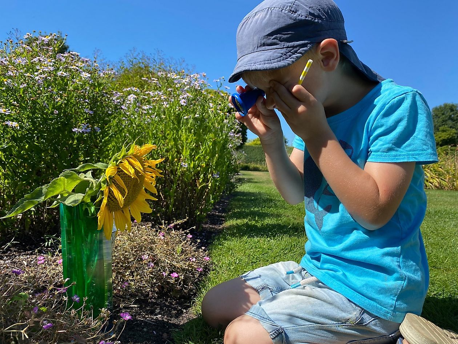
Find the depth of the green glass vase at 85,259.
(A) 92.9 centimeters (B) 62.2 centimeters
A
how far is it point 400,118 to the green glass vase at 85,259
(A) 14.6 centimeters (B) 7.1 centimeters (C) 30.1 centimeters (D) 62.0 centimeters
D
Distance between point 83,275 and the turquoise t-shirt at 388,246 please
(A) 55.8 centimeters (B) 31.4 centimeters
A
Distance of point 83,275 from the lens?
(A) 93.2 centimeters (B) 43.8 centimeters (C) 63.9 centimeters (D) 135.8 centimeters
A
I want to know how far the turquoise t-shirt is from the camera.
(A) 173.1 centimeters (B) 122.5 centimeters (C) 86.7 centimeters
C
